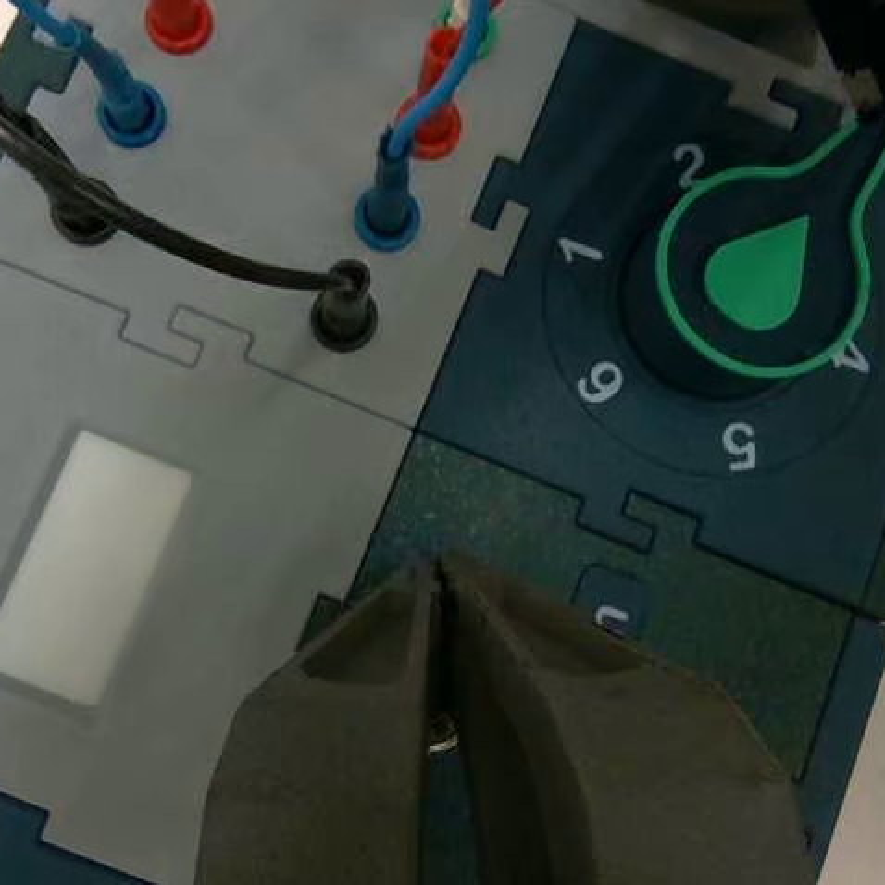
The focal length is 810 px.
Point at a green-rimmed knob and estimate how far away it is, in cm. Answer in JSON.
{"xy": [747, 306], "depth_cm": 14.9}
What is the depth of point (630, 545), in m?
0.16
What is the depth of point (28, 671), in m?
0.15
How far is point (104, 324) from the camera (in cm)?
16.1
